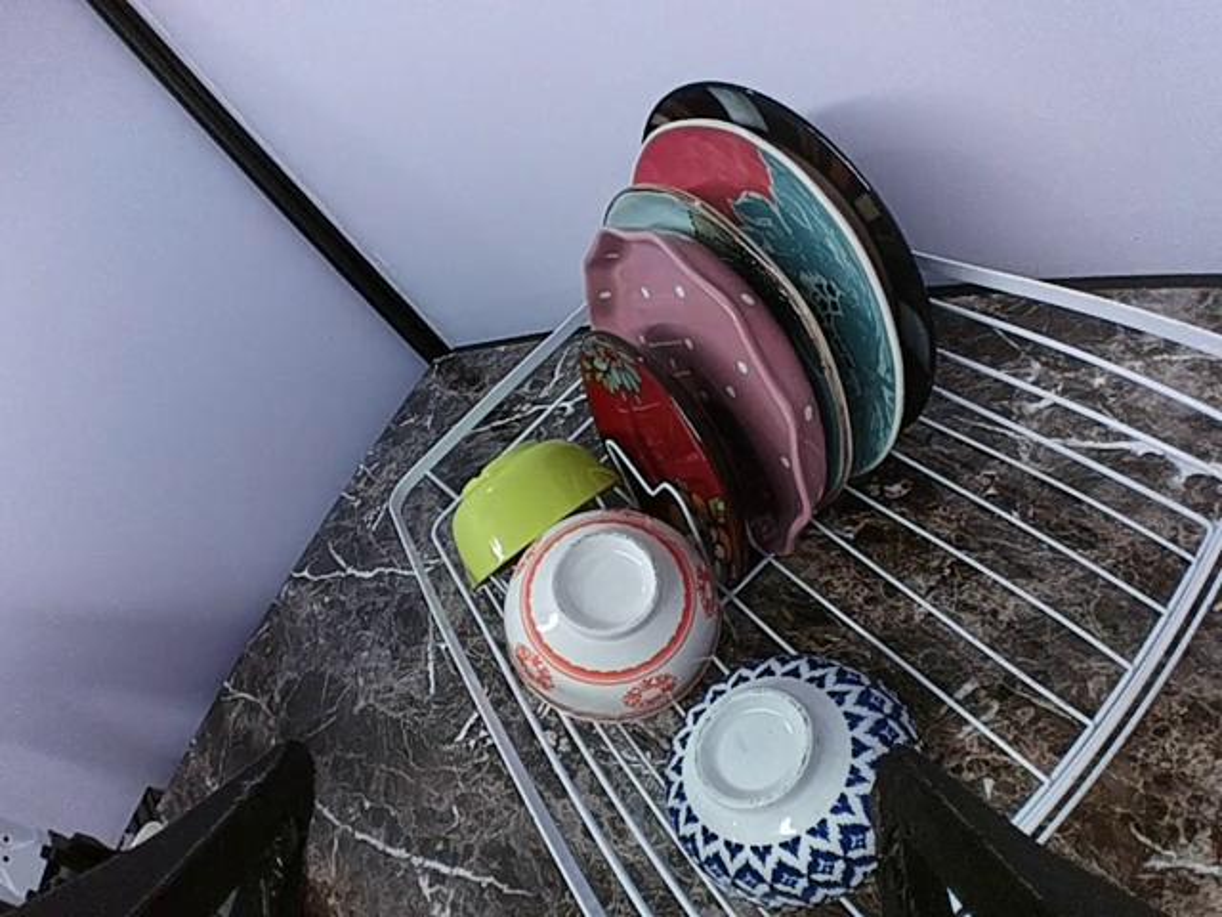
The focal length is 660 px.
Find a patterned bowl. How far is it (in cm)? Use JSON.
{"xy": [613, 616], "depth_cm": 28.0}
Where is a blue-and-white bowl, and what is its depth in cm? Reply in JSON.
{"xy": [778, 749], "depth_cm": 22.0}
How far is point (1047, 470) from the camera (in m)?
0.296
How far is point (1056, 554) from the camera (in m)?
0.267
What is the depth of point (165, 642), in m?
0.652
